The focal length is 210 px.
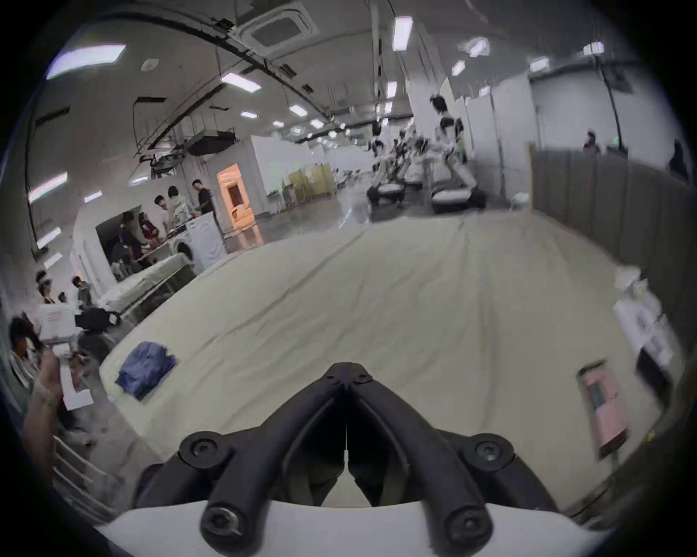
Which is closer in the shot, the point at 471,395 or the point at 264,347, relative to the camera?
the point at 471,395

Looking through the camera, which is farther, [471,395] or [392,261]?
[392,261]

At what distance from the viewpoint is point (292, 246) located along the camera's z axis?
1045mm

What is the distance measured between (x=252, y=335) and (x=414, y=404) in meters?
0.38

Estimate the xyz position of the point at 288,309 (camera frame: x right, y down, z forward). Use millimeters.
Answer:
(-159, 80, 522)

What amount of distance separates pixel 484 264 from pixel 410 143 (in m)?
2.15

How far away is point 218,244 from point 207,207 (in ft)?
5.63

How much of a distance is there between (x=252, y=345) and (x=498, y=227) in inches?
37.95

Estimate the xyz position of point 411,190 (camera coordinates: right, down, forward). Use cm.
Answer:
(149.5, -207.9, 444.4)

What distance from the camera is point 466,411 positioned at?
0.21 metres

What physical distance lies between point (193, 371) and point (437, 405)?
498 mm

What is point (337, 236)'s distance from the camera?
3.323 feet

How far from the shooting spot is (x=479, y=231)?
2.286 feet

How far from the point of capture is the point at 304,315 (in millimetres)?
480

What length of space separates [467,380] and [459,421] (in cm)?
6.9

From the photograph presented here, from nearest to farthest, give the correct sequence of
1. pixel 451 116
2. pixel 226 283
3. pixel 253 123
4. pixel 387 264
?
pixel 387 264, pixel 226 283, pixel 451 116, pixel 253 123

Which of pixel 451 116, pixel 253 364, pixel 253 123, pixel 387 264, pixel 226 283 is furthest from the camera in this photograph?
pixel 253 123

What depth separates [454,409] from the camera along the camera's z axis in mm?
217

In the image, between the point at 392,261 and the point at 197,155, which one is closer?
the point at 392,261

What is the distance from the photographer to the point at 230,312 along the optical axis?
0.57 metres

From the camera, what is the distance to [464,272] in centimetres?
49.0

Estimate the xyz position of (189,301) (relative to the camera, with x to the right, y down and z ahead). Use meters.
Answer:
(-0.711, 0.103, 0.742)

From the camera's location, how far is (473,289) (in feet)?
1.38
